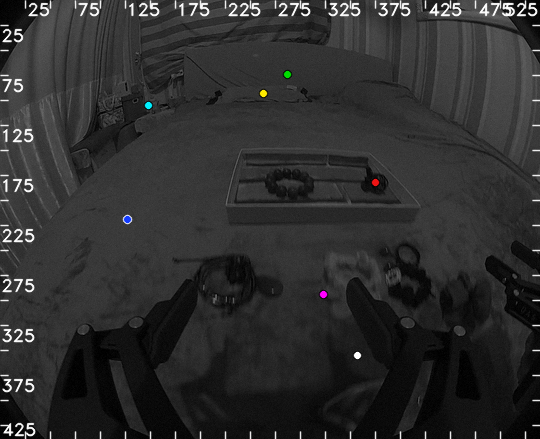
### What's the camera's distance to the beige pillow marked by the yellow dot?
1433 mm.

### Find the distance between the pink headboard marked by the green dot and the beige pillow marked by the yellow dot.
325 mm.

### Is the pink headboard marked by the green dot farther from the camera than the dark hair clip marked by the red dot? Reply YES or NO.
YES.

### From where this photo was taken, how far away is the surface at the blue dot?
315 mm.

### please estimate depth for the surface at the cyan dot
1599 mm.

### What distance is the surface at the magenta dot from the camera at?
215 mm.

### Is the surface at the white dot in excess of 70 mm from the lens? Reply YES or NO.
YES.

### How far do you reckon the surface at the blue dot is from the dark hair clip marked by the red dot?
476 mm.

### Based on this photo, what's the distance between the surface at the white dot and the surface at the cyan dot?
2352 mm.

